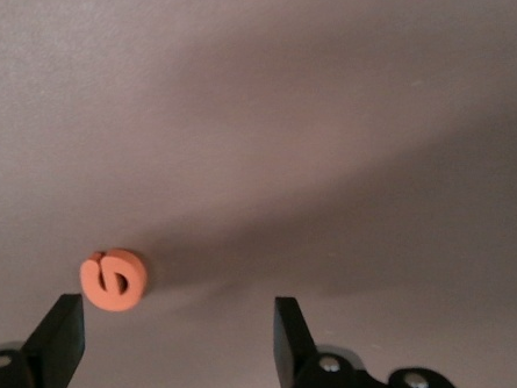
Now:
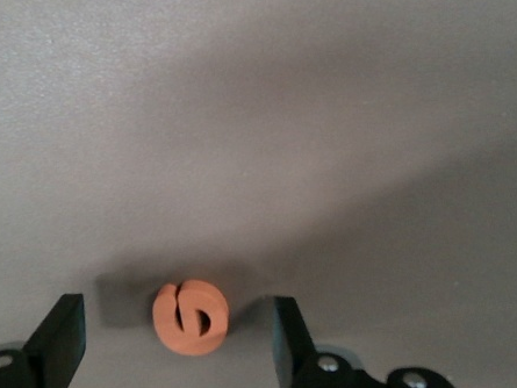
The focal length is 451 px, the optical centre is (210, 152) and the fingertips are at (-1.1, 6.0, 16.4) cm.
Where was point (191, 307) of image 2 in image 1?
[112, 271]
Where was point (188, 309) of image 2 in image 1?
[109, 273]
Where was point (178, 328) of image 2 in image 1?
[101, 288]
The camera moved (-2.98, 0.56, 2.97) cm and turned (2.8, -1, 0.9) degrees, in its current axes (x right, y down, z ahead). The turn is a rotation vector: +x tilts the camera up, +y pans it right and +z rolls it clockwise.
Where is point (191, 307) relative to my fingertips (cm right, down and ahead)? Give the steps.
Same point in image 1: (112, 271)
Lens distortion: small
Corrected for the turn = (112, 271) rotated by (-2.8, 1, -0.9) degrees = (121, 296)
Disparity in x = 121 - 191 = -70 px
Pixels from centre = 121 - 210 = -89 px
Depth = (focal length * move right - pixels from centre * move ahead) / disparity = (451 * (-2.98) - (-89) * 2.97) / (-70) = (-1343.98 - (-264.33)) / (-70) = -1079.65 / (-70) = 15.4 cm
Right of the camera = (x - centre x) * depth / focal length = (191 - 210) * 15.4 / 451 = -0.6 cm
Down from the camera = (y - centre y) * depth / focal length = (307 - 152) * 15.4 / 451 = 5.3 cm
Offset = (right, down, depth) - fingertips = (-0.6, 5.3, 15.4) - (-1.1, 6.0, 16.4) = (0.5, -0.7, -1.0) cm
Would closing now pinch that exact spot? yes
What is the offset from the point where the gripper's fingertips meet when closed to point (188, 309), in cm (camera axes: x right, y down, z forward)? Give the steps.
Same point in image 1: (109, 273)
Lens distortion: small
Corrected for the turn = (109, 273) rotated by (-2.8, 1, -0.9) degrees = (118, 298)
Disparity in x = 118 - 188 = -70 px
Pixels from centre = 118 - 210 = -92 px
Depth = (focal length * move right - pixels from centre * move ahead) / disparity = (451 * (-2.98) - (-92) * 2.97) / (-70) = (-1343.98 - (-273.24)) / (-70) = -1070.74 / (-70) = 15.3 cm
Right of the camera = (x - centre x) * depth / focal length = (188 - 210) * 15.3 / 451 = -0.7 cm
Down from the camera = (y - centre y) * depth / focal length = (309 - 152) * 15.3 / 451 = 5.3 cm
Offset = (right, down, depth) - fingertips = (-0.7, 5.3, 15.3) - (-1.1, 6.0, 16.4) = (0.4, -0.7, -1.1) cm
Would closing now pinch that exact spot? yes
